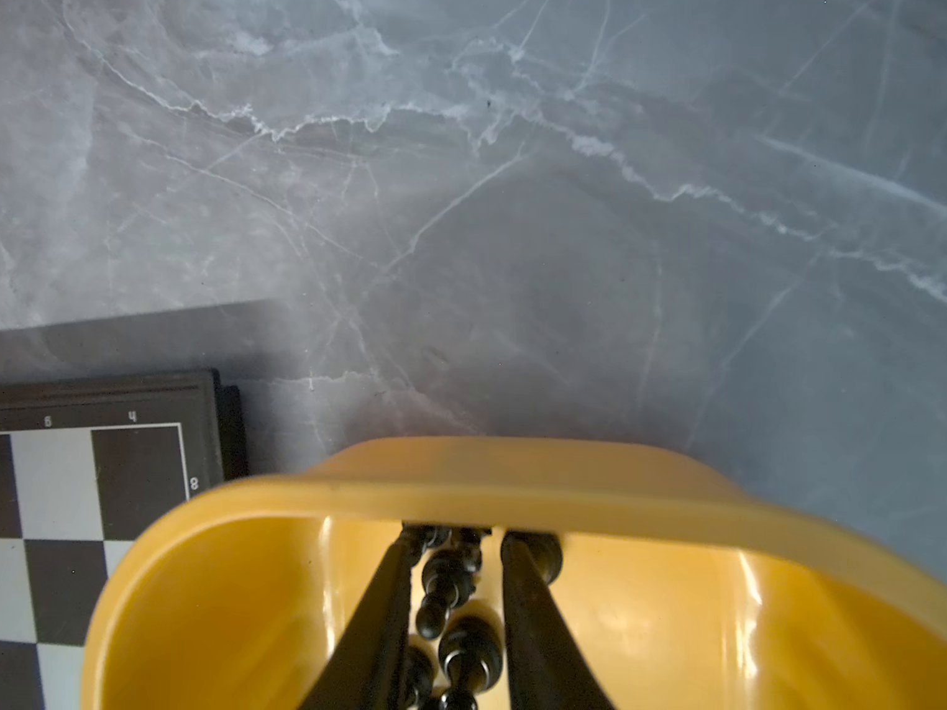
Would a person carrying the board at (56,465) over to the yellow tray at (727,602) have to move it toward the right or the left side of the photo? Answer: right
Moving the yellow tray at (727,602) toward the board at (56,465): up or down, as seen in the picture? Answer: up
Hey, if I nudge the gripper 100 millimetres forward, are the fingertips going to end up past the board at (56,465)? Answer: yes
